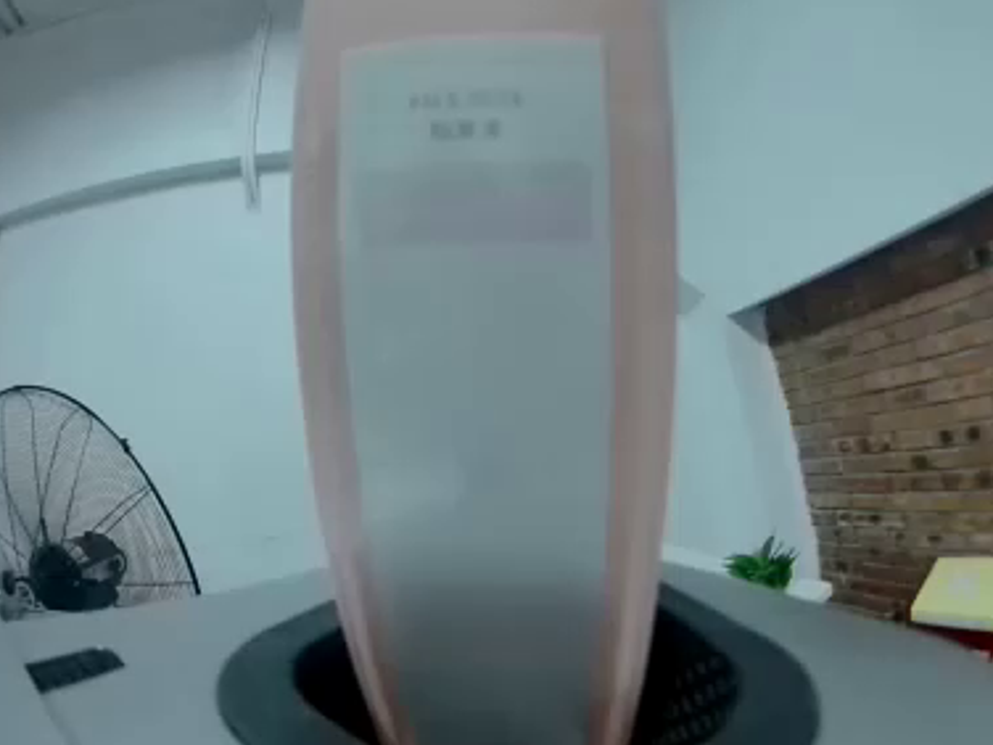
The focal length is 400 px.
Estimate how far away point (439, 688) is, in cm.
6.0
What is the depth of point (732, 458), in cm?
117.2
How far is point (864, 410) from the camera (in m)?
0.931
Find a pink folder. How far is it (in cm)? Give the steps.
Pixel: (476, 564)
Edge pixels: (307, 437), (672, 437)
Size in pixels = 672 - 307 = 365 px
True size ≈ 5.3 cm
Depth = focal length * true size / size in pixels = 400 * 5.3 / 365 = 5.8 cm
